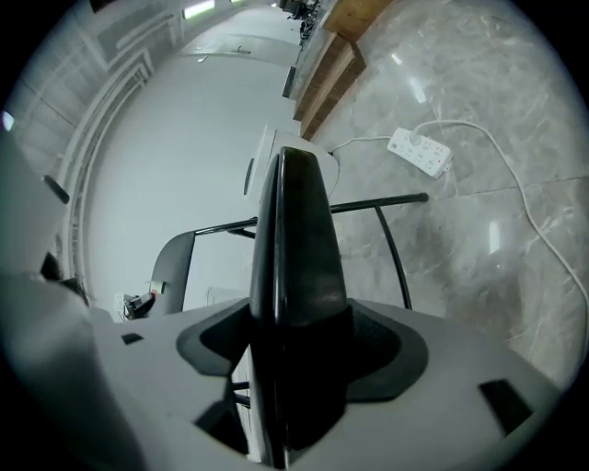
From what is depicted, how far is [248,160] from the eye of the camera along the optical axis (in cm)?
126.2

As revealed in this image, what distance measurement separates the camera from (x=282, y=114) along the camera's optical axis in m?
1.376

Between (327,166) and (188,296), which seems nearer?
(327,166)

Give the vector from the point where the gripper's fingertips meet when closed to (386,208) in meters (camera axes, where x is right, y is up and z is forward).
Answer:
(0.320, 0.134, 0.324)

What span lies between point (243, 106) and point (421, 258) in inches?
80.72

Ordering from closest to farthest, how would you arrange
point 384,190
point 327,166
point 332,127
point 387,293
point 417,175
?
point 417,175 → point 387,293 → point 384,190 → point 327,166 → point 332,127

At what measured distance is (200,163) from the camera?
1.131 m

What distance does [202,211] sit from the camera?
44.72 inches

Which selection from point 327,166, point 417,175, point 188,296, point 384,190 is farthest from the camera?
point 188,296

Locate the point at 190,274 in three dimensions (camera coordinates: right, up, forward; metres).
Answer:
(-0.968, -0.397, 1.084)

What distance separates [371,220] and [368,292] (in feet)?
0.896

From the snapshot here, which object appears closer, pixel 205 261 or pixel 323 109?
pixel 323 109

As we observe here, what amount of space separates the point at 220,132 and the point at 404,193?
167.6cm

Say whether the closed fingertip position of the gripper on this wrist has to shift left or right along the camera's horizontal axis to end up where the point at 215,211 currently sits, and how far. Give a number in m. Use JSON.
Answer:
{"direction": "left", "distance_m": 0.725}

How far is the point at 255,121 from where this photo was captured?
1.289 metres

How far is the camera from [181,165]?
42.36 inches

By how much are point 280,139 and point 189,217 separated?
1093 millimetres

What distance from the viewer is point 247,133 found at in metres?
1.263

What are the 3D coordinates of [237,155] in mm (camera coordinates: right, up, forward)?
(-577, 770, 1235)

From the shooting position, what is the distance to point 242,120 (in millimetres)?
1250

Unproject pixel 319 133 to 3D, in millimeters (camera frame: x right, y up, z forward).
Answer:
(214, 867, 1076)

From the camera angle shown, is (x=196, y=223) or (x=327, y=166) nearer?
(x=327, y=166)

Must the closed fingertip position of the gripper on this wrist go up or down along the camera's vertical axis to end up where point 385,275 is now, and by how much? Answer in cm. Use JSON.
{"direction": "down", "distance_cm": 9.3}

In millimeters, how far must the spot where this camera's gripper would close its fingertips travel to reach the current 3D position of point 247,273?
1254

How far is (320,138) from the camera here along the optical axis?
3.451 feet

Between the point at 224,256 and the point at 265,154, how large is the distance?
3.218 ft

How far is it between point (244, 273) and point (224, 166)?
1.043 m
